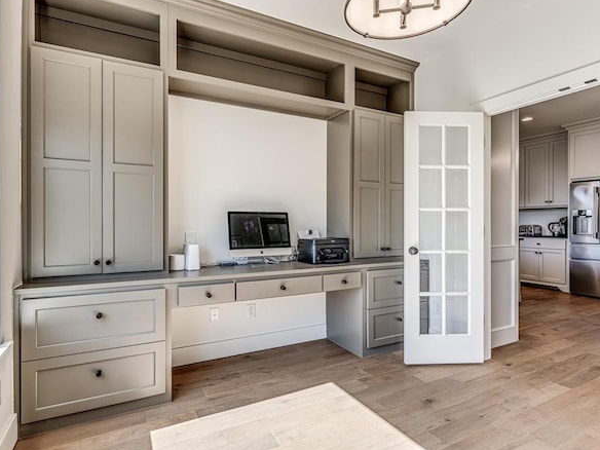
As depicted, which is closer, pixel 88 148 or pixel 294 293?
pixel 88 148

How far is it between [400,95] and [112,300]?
3353mm

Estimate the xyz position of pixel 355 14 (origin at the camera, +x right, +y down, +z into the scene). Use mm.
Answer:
(283, -1068, 1757)

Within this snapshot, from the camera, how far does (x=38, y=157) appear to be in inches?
79.0

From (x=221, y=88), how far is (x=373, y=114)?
4.77 ft

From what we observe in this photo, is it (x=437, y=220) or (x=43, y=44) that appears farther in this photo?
(x=437, y=220)

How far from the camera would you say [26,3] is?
2027 mm

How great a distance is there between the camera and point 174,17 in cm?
245

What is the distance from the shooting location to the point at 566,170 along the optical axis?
5963 mm

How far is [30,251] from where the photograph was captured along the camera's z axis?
1.98 metres

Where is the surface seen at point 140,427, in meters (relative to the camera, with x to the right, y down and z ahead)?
(-0.94, 1.19, 1.92)

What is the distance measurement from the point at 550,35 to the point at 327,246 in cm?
225

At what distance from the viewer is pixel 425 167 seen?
2936mm

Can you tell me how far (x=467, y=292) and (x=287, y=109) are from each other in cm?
231

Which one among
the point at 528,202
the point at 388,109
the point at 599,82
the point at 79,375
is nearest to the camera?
the point at 79,375

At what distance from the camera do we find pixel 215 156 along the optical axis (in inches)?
117

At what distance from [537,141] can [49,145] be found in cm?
745

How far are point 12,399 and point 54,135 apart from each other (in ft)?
4.98

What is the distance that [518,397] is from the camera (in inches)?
91.6

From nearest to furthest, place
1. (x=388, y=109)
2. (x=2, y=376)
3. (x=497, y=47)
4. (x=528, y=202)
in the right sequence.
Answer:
(x=2, y=376) < (x=497, y=47) < (x=388, y=109) < (x=528, y=202)

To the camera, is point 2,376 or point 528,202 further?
point 528,202

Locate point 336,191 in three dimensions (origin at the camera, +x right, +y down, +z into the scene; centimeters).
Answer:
(36, -33, 339)

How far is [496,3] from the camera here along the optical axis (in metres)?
2.65
